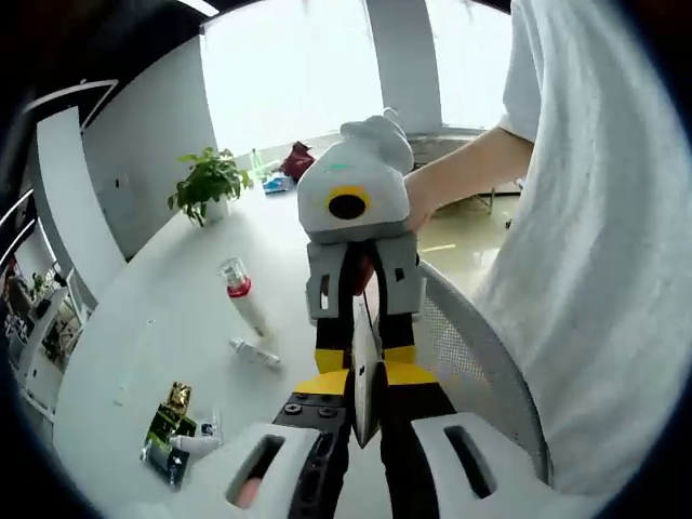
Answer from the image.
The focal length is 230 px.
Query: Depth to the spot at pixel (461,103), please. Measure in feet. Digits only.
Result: 6.2
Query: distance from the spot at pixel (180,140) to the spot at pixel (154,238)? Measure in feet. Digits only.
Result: 5.3
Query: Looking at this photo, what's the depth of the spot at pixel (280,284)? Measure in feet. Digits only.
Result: 1.7
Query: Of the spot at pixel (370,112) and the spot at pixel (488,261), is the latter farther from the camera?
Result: no
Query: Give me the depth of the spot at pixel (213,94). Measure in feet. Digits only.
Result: 5.3
